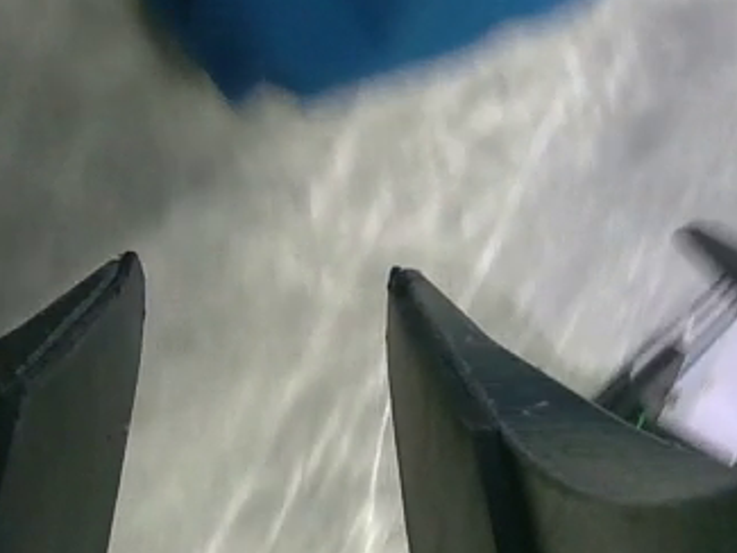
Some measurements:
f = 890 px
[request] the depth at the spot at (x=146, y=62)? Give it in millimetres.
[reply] 142 millimetres
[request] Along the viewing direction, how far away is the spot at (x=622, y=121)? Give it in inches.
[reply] 13.4 inches
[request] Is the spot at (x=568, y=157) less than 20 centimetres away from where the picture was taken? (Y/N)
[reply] N
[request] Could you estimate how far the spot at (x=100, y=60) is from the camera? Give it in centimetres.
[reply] 13.5 centimetres
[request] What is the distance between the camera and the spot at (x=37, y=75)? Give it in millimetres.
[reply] 127 millimetres
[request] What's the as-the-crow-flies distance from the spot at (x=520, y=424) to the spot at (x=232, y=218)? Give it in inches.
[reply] 4.2 inches
